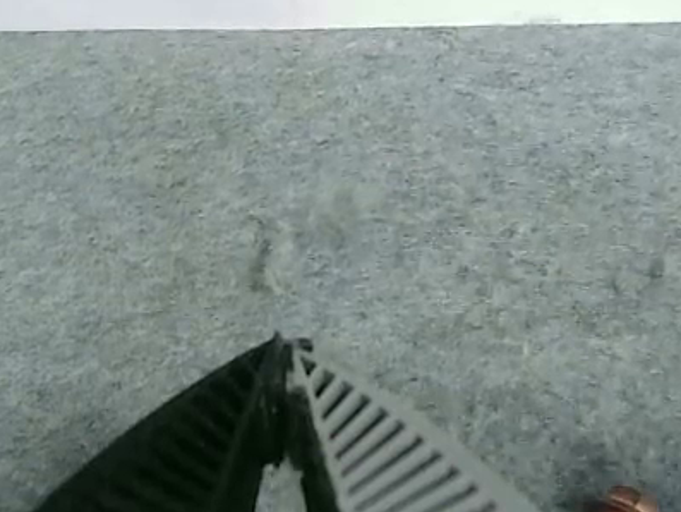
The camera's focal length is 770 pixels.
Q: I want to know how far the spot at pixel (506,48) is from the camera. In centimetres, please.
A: 40.7 centimetres
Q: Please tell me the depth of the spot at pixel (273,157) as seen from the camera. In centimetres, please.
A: 34.6 centimetres
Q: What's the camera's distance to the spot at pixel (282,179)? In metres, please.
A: 0.333 metres
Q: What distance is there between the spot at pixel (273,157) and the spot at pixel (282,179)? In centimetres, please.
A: 1.8 centimetres
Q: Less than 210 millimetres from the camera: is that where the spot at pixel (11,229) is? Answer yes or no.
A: no
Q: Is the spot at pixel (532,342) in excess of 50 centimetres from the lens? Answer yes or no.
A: no
